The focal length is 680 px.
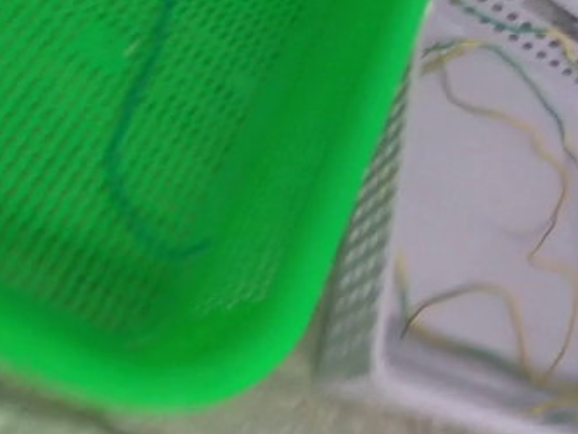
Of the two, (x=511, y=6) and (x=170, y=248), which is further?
(x=511, y=6)

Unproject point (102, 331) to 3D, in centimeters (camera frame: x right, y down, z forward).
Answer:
(-8.7, 5.5, 33.8)

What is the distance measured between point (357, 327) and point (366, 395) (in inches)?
1.66

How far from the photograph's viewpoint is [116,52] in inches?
15.53

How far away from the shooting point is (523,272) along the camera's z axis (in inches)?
18.41

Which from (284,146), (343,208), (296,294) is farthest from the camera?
(284,146)

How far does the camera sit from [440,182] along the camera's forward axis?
0.46m

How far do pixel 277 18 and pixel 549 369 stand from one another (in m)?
0.30

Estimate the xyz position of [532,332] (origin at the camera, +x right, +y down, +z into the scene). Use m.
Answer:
(0.169, 0.081, 0.452)

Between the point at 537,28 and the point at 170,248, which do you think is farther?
the point at 537,28

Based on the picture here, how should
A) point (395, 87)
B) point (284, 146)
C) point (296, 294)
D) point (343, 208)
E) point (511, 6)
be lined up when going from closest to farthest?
1. point (296, 294)
2. point (343, 208)
3. point (395, 87)
4. point (284, 146)
5. point (511, 6)

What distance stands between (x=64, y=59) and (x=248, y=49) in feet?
0.35

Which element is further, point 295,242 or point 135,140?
point 135,140

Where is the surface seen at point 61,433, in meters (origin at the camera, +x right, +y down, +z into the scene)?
(-0.101, 0.098, 0.321)

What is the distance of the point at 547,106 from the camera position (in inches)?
21.40

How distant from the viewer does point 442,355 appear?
0.41m

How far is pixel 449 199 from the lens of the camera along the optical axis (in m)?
0.46

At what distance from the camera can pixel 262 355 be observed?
268mm

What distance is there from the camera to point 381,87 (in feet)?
1.12

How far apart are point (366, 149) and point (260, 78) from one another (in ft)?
0.43

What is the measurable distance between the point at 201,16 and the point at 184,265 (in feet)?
0.52

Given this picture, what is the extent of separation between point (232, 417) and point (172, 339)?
0.194 feet

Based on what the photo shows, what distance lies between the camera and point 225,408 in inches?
13.91
